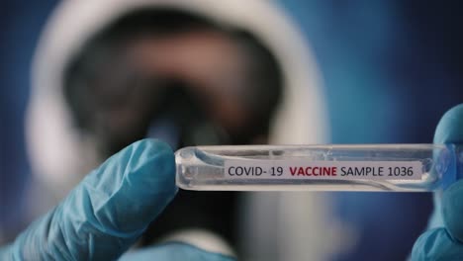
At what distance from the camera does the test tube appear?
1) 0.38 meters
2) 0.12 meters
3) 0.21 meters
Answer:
3
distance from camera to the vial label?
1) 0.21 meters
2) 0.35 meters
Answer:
1
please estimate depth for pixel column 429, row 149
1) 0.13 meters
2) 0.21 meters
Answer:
2
